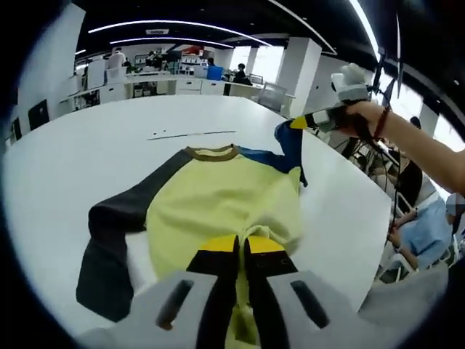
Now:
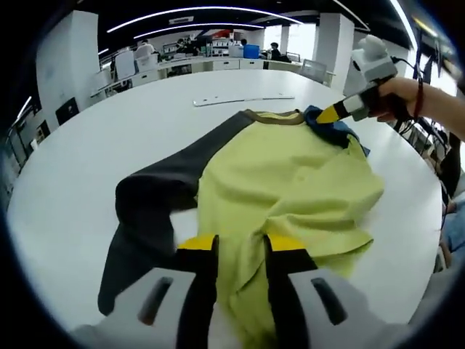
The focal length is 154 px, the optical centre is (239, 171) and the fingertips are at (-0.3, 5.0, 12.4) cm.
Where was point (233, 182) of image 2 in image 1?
[175, 213]
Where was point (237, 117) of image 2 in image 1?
[178, 155]
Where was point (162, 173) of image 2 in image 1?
[120, 205]
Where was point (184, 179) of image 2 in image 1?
[136, 210]
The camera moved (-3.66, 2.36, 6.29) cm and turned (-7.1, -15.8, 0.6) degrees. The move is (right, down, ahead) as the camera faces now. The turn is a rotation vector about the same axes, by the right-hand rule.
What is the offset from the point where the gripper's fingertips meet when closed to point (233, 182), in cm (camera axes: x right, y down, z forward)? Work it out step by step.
Same point in image 1: (175, 213)
Lens distortion: too large to triangulate
Estimated depth: about 16.5 cm
Right of the camera = (x - centre x) * depth / focal length = (233 - 239) * 16.5 / 154 = -0.6 cm
Down from the camera = (y - centre y) * depth / focal length = (182 - 171) * 16.5 / 154 = 1.2 cm
From the fingertips = (right, down, depth) - fingertips = (-0.6, 1.2, 16.5) - (-0.3, 5.0, 12.4) = (-0.3, -3.8, 4.1) cm
Would closing now pinch that exact spot? no
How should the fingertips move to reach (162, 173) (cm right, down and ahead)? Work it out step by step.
Same point in image 1: (120, 205)
Lens distortion: too large to triangulate
Estimated depth: about 14.9 cm
Right of the camera: about -8.2 cm
Down from the camera: about 0.2 cm
From the fingertips = (right, down, depth) - fingertips = (-8.2, 0.2, 14.9) - (-0.3, 5.0, 12.4) = (-7.9, -4.8, 2.5) cm
Would closing now pinch that exact spot? no
